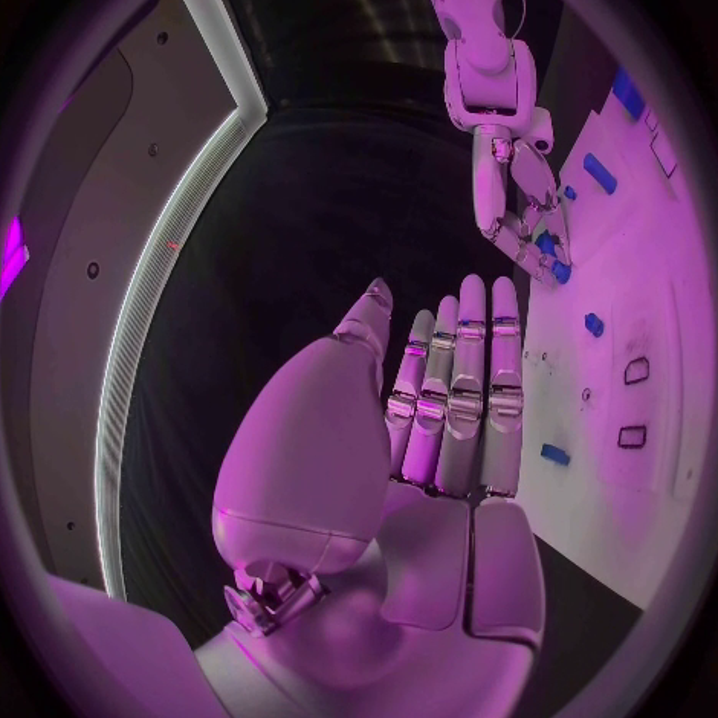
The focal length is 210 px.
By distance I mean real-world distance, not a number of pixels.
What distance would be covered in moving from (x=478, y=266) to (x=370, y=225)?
398 mm

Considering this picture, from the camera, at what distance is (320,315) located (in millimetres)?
671

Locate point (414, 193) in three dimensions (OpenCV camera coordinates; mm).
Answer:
(216, -514, 690)

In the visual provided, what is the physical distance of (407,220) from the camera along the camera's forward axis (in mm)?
673

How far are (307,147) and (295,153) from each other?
0.073 meters

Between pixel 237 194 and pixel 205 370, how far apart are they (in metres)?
0.830

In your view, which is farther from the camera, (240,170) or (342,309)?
(240,170)

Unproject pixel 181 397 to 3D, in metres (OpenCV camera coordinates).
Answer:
(-0.819, 0.144, 0.741)

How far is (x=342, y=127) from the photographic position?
2.858 feet

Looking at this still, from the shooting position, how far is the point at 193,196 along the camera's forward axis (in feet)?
3.105

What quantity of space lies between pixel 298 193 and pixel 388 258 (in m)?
0.529

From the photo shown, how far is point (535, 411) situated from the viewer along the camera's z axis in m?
0.193

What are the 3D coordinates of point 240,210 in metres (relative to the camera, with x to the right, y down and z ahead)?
(-0.632, -0.637, 0.894)

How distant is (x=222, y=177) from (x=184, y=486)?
1539 millimetres

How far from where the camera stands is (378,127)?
0.817m

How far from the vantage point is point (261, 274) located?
75.7cm

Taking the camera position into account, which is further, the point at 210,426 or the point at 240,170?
the point at 240,170

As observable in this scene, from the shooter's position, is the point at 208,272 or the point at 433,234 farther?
the point at 208,272

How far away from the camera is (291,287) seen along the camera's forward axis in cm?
71.4

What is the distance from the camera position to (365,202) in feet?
2.368

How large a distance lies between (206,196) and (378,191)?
3.956 ft
